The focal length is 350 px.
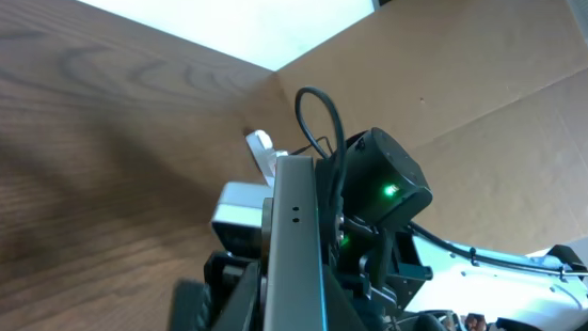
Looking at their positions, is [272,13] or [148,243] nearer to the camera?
[148,243]

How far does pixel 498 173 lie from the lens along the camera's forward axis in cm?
94.6

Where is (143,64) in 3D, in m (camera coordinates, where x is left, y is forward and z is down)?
(0.220, 0.506, -0.148)

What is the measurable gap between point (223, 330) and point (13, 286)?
10.61 inches

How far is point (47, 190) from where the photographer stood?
0.300 m

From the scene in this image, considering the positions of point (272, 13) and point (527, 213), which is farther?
point (527, 213)

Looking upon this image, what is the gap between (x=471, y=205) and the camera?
97.9 centimetres

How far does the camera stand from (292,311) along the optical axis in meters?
0.071

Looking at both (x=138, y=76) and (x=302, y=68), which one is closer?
(x=138, y=76)

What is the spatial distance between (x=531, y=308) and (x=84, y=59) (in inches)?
20.85

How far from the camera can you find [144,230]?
376 millimetres

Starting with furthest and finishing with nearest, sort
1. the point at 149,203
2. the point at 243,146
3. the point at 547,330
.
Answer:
the point at 243,146 → the point at 149,203 → the point at 547,330

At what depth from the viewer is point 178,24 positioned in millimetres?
602

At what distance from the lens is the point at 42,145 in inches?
12.31

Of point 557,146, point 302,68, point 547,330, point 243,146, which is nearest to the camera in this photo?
point 547,330

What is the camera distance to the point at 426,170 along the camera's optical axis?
1.007 metres

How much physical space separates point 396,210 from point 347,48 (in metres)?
0.901

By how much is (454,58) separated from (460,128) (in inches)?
7.71

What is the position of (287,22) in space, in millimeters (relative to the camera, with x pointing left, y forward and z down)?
(15, 814, -337)

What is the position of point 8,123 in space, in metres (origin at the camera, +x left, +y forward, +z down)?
(0.242, 0.294, -0.036)

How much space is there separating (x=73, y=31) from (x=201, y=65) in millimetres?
282

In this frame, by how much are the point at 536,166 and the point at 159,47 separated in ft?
3.142

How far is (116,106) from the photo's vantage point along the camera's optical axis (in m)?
0.419
